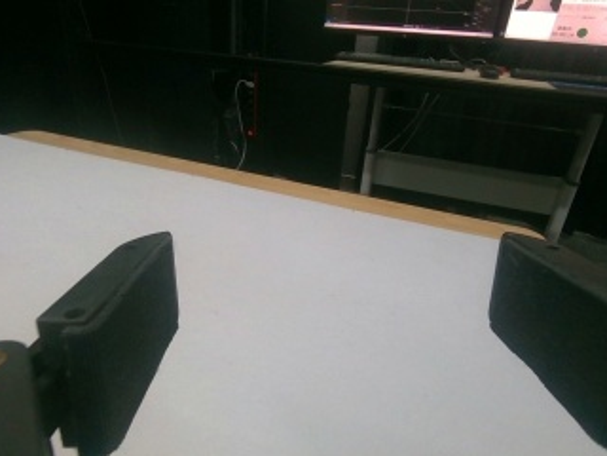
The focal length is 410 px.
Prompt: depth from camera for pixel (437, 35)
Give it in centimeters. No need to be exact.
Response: 157 cm

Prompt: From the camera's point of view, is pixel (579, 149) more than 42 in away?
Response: yes

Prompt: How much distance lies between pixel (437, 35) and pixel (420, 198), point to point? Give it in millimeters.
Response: 758 mm

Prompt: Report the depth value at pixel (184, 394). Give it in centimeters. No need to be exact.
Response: 21 cm

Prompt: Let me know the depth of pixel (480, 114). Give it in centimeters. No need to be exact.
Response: 205 cm

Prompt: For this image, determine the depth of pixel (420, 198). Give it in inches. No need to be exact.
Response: 81 in

